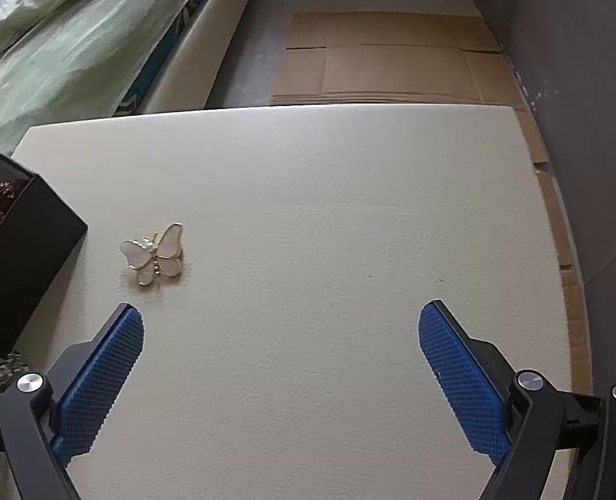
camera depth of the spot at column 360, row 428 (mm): 151
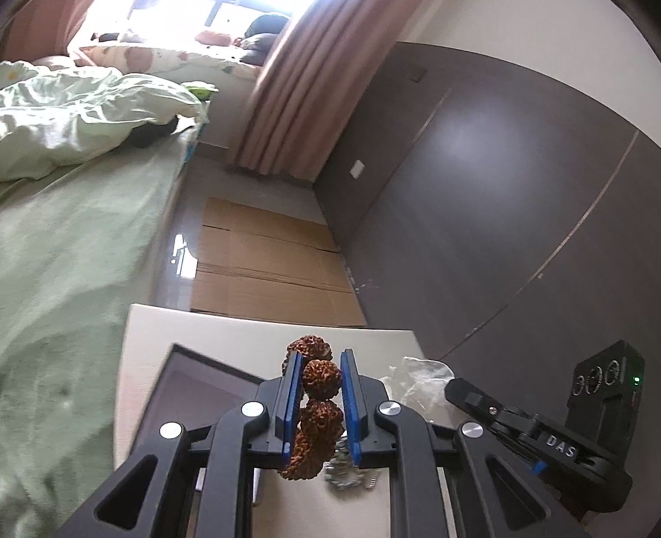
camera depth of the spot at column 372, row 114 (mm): 1310
